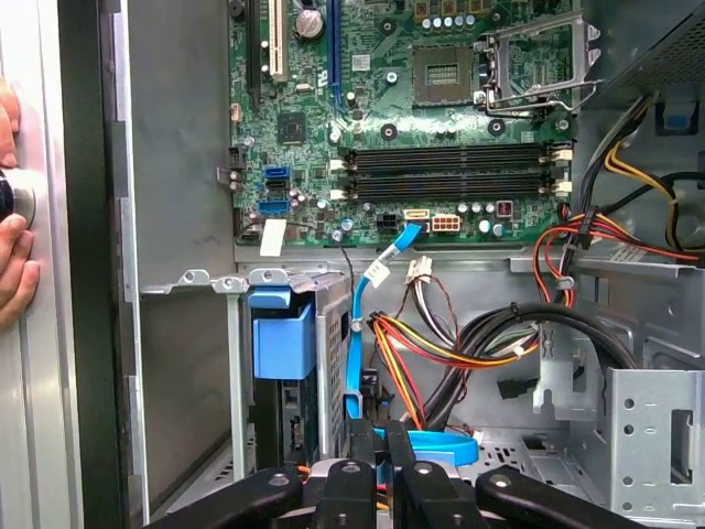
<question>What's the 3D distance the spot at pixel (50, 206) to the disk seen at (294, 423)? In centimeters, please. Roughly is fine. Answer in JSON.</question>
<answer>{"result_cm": 33}</answer>
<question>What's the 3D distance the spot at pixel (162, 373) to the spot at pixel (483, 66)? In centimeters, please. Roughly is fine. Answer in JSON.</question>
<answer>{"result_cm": 29}</answer>
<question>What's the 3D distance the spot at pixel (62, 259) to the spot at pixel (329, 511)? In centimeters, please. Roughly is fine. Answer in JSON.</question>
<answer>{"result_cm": 39}</answer>
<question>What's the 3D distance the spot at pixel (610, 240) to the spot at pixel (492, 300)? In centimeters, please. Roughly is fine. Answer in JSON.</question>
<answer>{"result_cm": 9}</answer>
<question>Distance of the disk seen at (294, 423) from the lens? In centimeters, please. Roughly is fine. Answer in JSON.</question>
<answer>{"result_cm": 20}</answer>
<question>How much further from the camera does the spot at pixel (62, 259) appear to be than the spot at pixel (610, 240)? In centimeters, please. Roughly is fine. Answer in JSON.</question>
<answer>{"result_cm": 11}</answer>
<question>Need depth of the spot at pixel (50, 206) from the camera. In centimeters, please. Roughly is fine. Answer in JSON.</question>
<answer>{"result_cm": 38}</answer>
